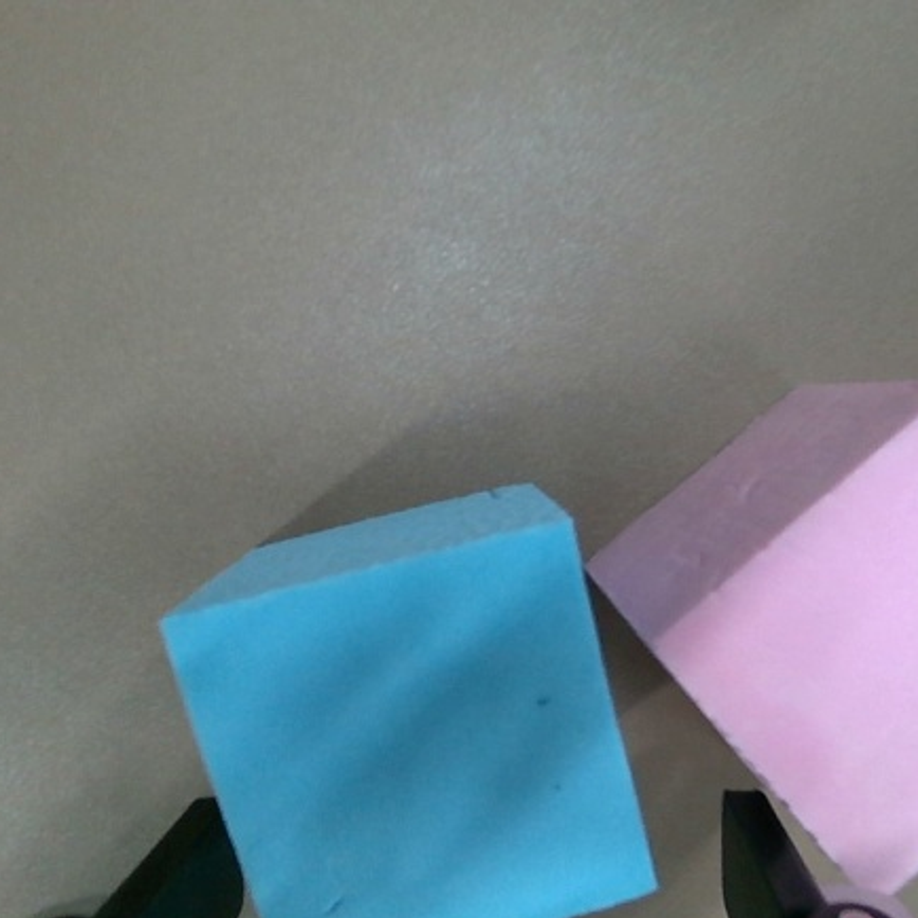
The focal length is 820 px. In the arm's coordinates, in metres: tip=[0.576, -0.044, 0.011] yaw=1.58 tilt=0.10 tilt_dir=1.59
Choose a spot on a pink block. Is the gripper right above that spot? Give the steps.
Pink block: pixel (861, 586)
Spot straight below the gripper: (482, 808)
Gap right in the image: about 0.053 m
Gap up in the image: about 0.053 m
Image right, in the arm's axes = (cos(yaw), sin(yaw)) = (cos(1.58), sin(1.58)) = (-0.009, 1.000)
Image up, in the arm's axes = (-sin(yaw), cos(yaw)) = (-1.000, -0.009)
Move = gap right * image right + gap up * image up = 0.053 * (-0.009, 1.000) + 0.053 * (-1.000, -0.009) = (-0.053, 0.053) m
Goal = tip + move = (0.576, -0.044) + (-0.053, 0.053) = (0.523, 0.009) m
Length of the move = sqrt((-0.053)^2 + 0.053^2) = 0.075 m
Lined up (within 0.02 m)? 0.075 >= 0.02, so no
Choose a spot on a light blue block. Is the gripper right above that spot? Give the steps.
Light blue block: pixel (392, 682)
Spot straight below the gripper: (482, 808)
Gap right in the image: about -0.013 m
Gap up in the image: about 0.042 m
Image right, in the arm's axes = (cos(yaw), sin(yaw)) = (cos(1.58), sin(1.58)) = (-0.009, 1.000)
Image up, in the arm's axes = (-sin(yaw), cos(yaw)) = (-1.000, -0.009)
Move = gap right * image right + gap up * image up = -0.013 * (-0.009, 1.000) + 0.042 * (-1.000, -0.009) = (-0.042, -0.013) m
Goal = tip + move = (0.576, -0.044) + (-0.042, -0.013) = (0.534, -0.057) m
Length of the move = sqrt((-0.042)^2 + (-0.013)^2) = 0.044 m
Lined up (within 0.02 m)? 0.044 >= 0.02, so no
